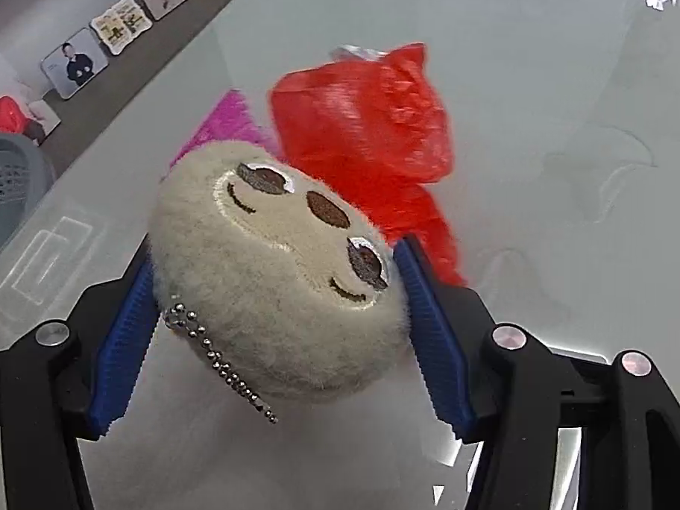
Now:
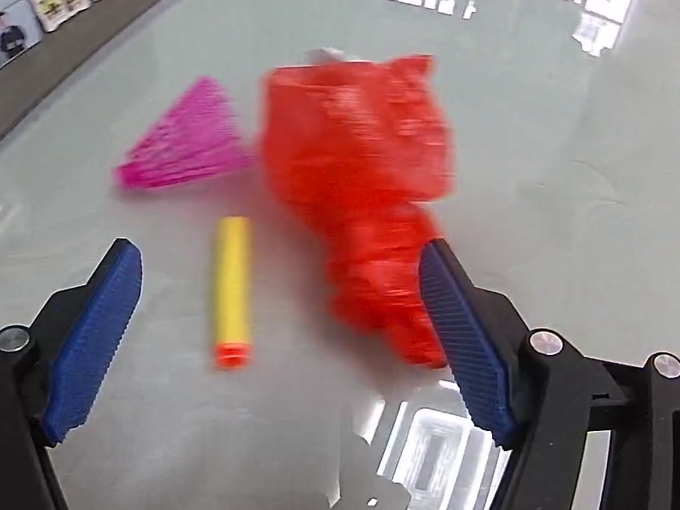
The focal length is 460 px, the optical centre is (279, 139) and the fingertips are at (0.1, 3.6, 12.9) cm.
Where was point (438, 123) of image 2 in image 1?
[432, 107]
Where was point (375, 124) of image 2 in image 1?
[357, 118]
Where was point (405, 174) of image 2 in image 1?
[400, 160]
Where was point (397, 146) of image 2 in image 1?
[394, 134]
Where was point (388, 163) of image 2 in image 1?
[377, 153]
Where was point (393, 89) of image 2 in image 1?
[387, 81]
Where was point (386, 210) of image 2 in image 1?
[387, 196]
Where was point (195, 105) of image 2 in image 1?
[224, 115]
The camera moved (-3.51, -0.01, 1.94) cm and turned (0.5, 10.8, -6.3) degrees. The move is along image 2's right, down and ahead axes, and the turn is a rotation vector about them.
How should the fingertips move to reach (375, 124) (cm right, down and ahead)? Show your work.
Same point in image 1: (357, 118)
Lens distortion: small
With the camera's turn undone = (357, 118) rotated by (-0.5, -10.8, 6.3) degrees = (271, 126)
Parallax in x = 271 - 375 = -104 px
Pixels from centre = 271 - 279 = -8 px
Depth = (focal length · move right - pixels from centre · move ahead) / parallax = (460 · (-3.51) - (-8) · 1.94) / (-104) = (-1614.6 - (-15.52)) / (-104) = -1599.08 / (-104) = 15.4 cm
Right of the camera = (x - centre x) · depth / focal length = (375 - 279) · 15.4 / 460 = 3.2 cm
Down from the camera = (y - centre y) · depth / focal length = (124 - 139) · 15.4 / 460 = -0.5 cm
From the fingertips = (right, down, depth) - fingertips = (3.2, -0.5, 15.4) - (0.1, 3.6, 12.9) = (3.1, -4.1, 2.5) cm
Is that point where the fingertips would close? no
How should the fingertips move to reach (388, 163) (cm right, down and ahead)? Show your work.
Same point in image 1: (377, 153)
Lens distortion: small
With the camera's turn undone = (377, 153) rotated by (-0.5, -10.8, 6.3) degrees = (287, 162)
Parallax in x = 287 - 388 = -101 px
Pixels from centre = 287 - 279 = 8 px
Depth = (focal length · move right - pixels from centre · move ahead) / parallax = (460 · (-3.51) - 8 · 1.94) / (-101) = (-1614.6 - 15.52) / (-101) = -1630.12 / (-101) = 16.1 cm
Right of the camera = (x - centre x) · depth / focal length = (388 - 279) · 16.1 / 460 = 3.8 cm
Down from the camera = (y - centre y) · depth / focal length = (163 - 139) · 16.1 / 460 = 0.8 cm
From the fingertips = (right, down, depth) - fingertips = (3.8, 0.8, 16.1) - (0.1, 3.6, 12.9) = (3.7, -2.8, 3.2) cm
Is that point where the fingertips would close? no
